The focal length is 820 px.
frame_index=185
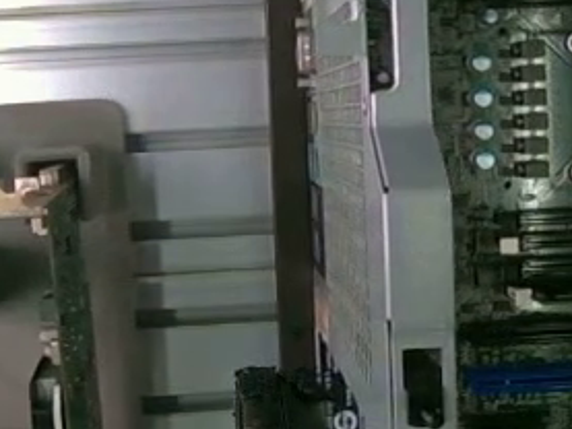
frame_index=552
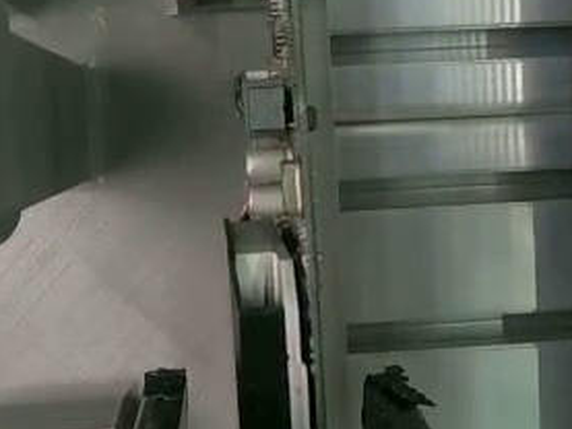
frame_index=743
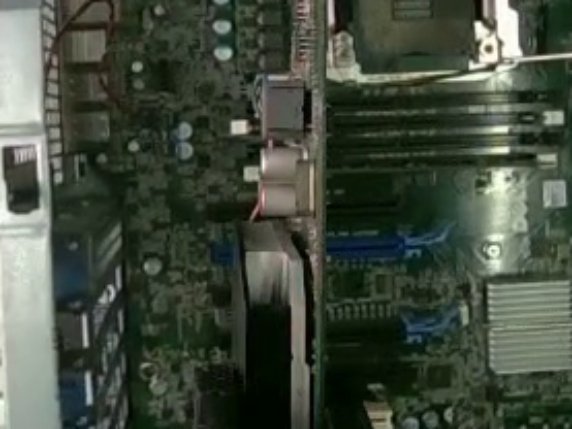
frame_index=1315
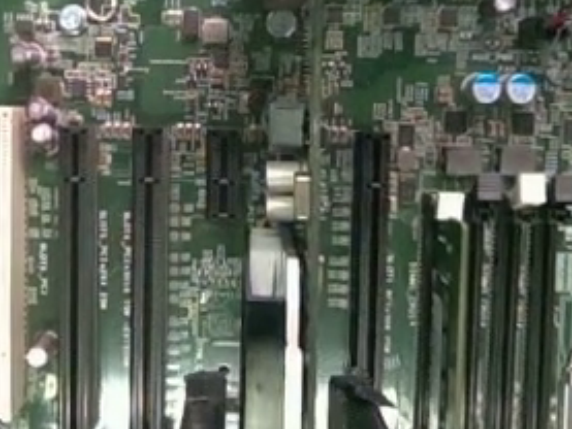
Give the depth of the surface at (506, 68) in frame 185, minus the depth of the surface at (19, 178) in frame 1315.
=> 129 millimeters
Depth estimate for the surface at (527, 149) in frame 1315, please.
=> Roughly 228 millimeters
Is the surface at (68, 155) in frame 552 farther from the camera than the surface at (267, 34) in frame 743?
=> No
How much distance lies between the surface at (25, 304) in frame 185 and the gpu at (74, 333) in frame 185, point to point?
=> Roughly 69 millimeters
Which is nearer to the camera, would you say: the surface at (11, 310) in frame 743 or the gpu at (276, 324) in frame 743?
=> The gpu at (276, 324) in frame 743
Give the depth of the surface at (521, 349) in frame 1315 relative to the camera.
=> Roughly 236 millimeters
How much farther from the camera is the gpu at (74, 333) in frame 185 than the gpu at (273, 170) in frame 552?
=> 158 millimeters
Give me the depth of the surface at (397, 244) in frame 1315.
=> Roughly 232 millimeters
